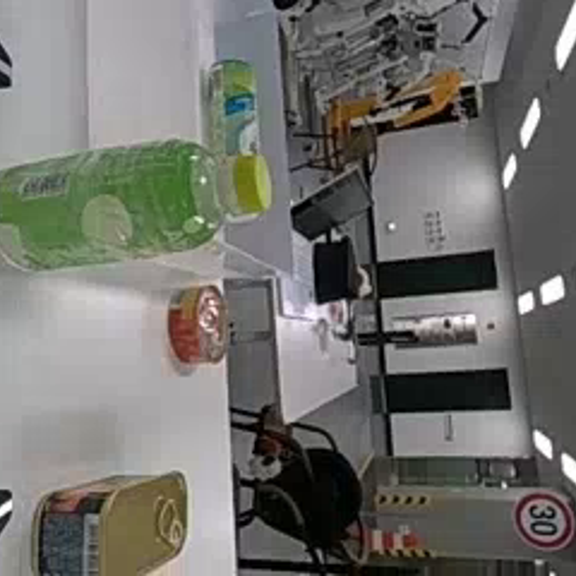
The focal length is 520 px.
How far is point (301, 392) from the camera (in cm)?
135.7
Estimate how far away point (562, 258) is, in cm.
633.6
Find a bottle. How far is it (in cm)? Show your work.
Position in the image: (111, 205)
Edges: (122, 146), (137, 258)
Size in the image = sqrt((137 - 122)^2 + (258 - 146)^2) = 113 px
Actual size ≈ 5.9 cm
Distance from the camera = focal length * actual size / size in the image = 520 * 5.9 / 113 = 27.2 cm
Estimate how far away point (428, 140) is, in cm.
850.0
